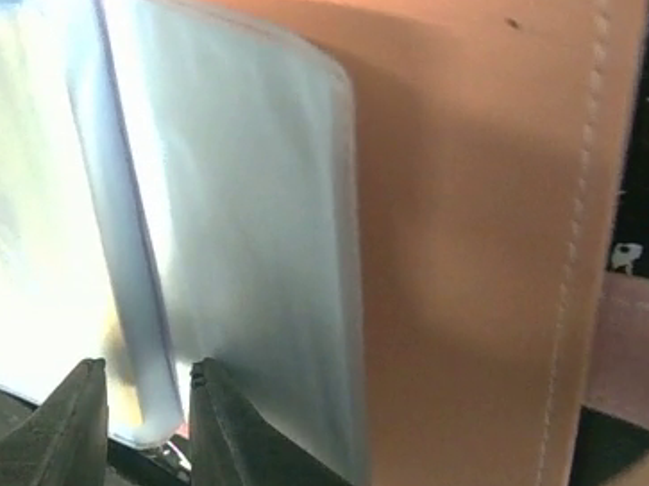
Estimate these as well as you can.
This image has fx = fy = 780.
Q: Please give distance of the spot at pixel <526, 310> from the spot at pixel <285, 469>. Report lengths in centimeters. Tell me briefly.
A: ~3.8 cm
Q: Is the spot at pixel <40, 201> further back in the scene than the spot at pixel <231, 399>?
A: yes
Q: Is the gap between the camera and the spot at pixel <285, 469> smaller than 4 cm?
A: no
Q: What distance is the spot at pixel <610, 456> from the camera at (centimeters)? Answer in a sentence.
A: I'd say 12.0 cm.
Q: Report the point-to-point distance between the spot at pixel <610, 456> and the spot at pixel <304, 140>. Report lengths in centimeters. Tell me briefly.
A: roughly 6.3 cm
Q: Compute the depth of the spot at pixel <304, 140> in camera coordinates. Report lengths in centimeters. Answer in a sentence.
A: That's 10.7 cm.
